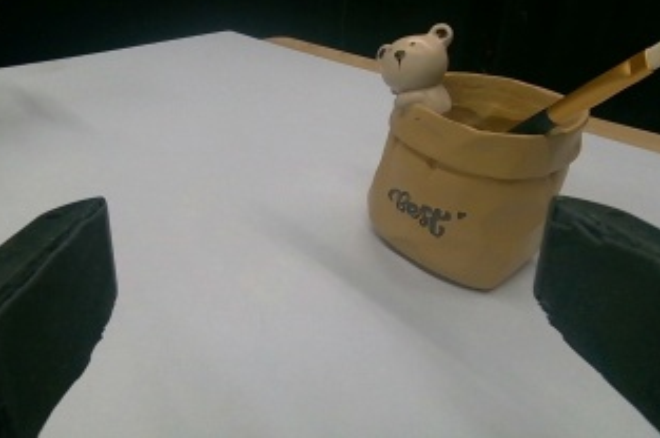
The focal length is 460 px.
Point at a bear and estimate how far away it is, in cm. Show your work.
Pixel: (414, 62)
Endpoints: (380, 66), (447, 68)
Apparent size = √((447 - 380)² + (68 - 66)²) = 67 px
True size ≈ 2.7 cm
Depth = focal length × true size / apparent size = 460 × 2.7 / 67 = 18.5 cm
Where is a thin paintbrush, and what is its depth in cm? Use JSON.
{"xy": [652, 57], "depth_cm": 12.8}
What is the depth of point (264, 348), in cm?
17.8
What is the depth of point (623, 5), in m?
1.483
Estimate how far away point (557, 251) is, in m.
0.081
